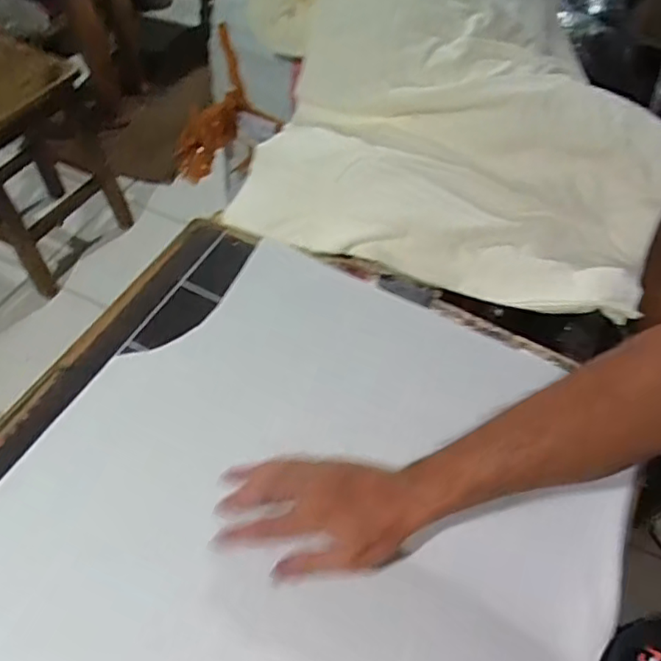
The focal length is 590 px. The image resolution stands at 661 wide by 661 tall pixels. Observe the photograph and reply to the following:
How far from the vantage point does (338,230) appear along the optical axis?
0.829 metres

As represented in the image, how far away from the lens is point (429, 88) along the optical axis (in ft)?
2.844

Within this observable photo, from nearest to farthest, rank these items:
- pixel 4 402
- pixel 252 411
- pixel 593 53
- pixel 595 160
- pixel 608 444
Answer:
1. pixel 608 444
2. pixel 252 411
3. pixel 595 160
4. pixel 593 53
5. pixel 4 402

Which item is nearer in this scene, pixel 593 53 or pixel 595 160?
pixel 595 160

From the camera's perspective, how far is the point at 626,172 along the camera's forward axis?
81.5 cm

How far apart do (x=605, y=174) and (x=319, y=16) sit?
47.3 centimetres

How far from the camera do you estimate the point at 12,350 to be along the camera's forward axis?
5.100 feet

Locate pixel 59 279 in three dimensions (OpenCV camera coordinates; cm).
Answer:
(-78.2, -14.7, 170.8)

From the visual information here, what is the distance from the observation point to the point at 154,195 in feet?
6.301

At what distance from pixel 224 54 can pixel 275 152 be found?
0.390 metres

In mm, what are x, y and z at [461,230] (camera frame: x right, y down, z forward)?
(184, -141, 829)

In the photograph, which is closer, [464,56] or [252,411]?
[252,411]

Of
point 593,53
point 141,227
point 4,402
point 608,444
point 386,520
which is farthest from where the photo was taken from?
point 141,227

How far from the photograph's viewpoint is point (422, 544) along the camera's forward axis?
0.543m

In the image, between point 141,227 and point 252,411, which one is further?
point 141,227

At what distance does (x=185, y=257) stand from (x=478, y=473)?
43.2cm

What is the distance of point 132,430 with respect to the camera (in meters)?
0.618

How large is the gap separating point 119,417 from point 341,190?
0.431m

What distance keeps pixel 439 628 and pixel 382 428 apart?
197 mm

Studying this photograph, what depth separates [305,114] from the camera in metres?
0.952

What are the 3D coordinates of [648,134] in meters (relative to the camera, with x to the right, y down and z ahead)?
(0.431, -0.266, 0.803)

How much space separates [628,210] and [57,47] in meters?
2.231

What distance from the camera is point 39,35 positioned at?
7.317 feet
